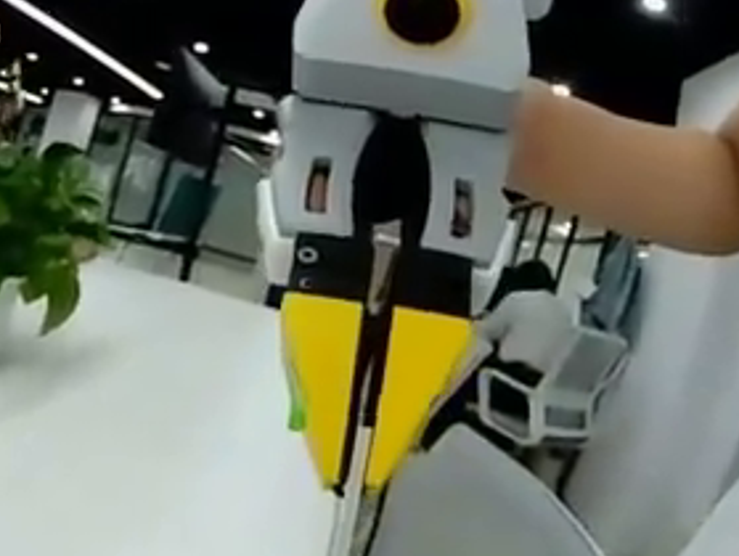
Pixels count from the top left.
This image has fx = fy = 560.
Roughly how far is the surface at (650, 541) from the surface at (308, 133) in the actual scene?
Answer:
226.8 cm
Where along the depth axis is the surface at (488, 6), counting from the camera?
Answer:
15.4 cm
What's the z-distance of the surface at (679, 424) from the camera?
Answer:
194.7 cm
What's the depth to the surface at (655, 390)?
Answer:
219.5 cm
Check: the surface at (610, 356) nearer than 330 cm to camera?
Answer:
Yes
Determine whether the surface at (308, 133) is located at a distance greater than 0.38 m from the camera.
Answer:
No
